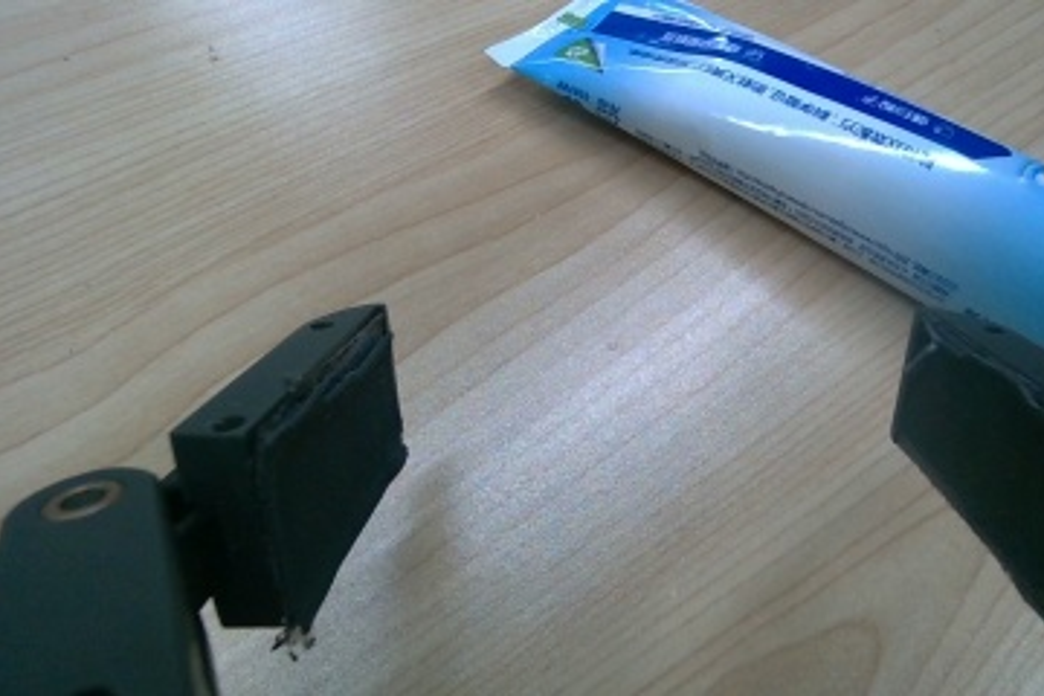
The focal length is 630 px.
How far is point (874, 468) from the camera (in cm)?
13.4
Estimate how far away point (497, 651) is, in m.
0.111
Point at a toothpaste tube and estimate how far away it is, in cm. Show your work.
Location: (987, 233)
Endpoints: (851, 258), (927, 112)
Apparent size = sqrt((927 - 851)**2 + (258 - 112)**2) = 165 px
True size ~ 3.5 cm
Depth = focal length * true size / apparent size = 630 * 3.5 / 165 = 13.4 cm
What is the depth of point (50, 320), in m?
0.132
